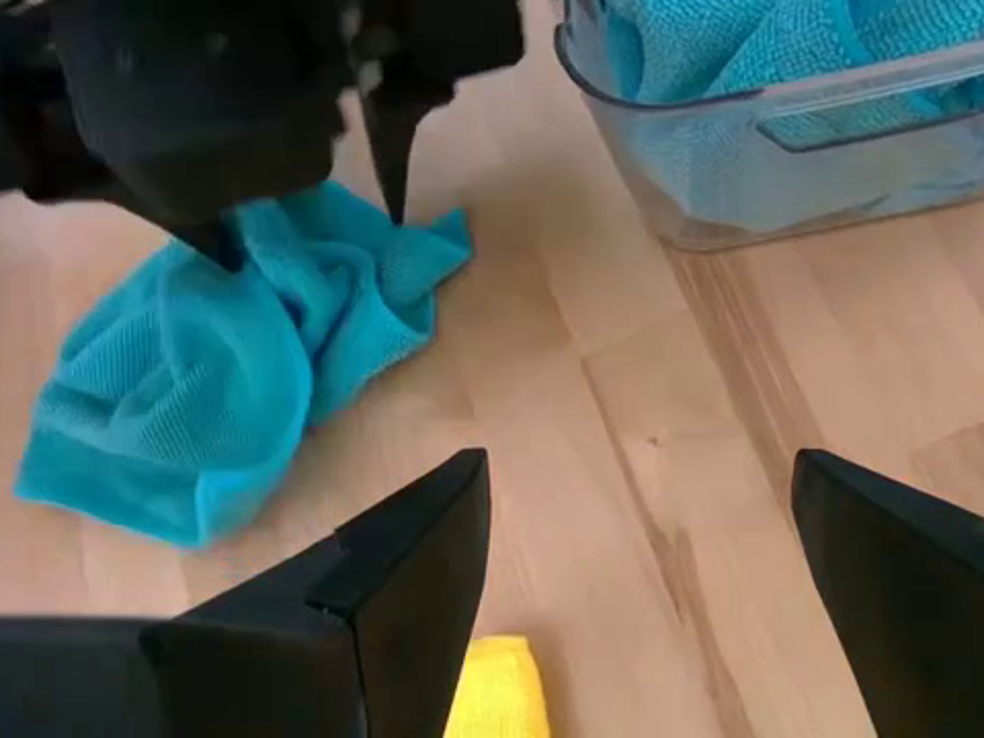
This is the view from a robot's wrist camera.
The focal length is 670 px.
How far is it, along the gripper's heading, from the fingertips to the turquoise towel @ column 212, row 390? Around 13.5 cm
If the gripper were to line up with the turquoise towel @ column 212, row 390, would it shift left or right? Left
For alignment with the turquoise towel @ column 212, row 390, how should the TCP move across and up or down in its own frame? 15.2 cm left and 3.5 cm down
